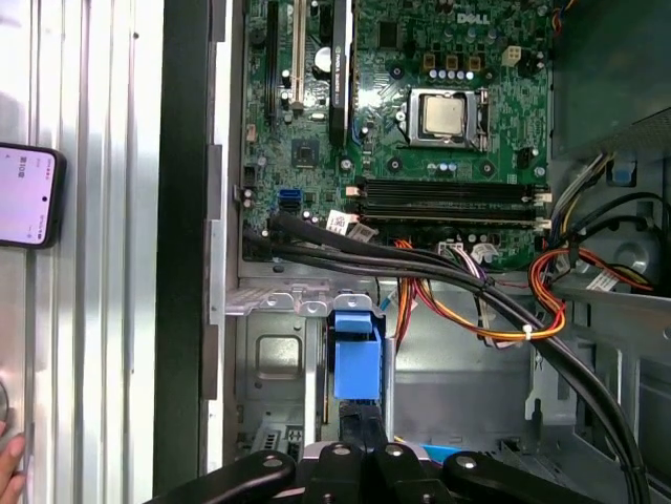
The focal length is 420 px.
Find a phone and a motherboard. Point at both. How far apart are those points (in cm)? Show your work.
Phone: at (31, 170), depth ≈ 32.2 cm
Motherboard: at (396, 112), depth ≈ 33.0 cm
Offset in the image plane ≈ 29.1 cm
Depth offset = 33.0 − 32.2 = 0.8 cm
Straight-line distance = √(offset in the image plane² + depth offset²) = √(29.1² + 0.8²) = 29.1 cm
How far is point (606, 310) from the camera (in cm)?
26.3
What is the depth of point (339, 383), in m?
0.19
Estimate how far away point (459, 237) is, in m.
0.32
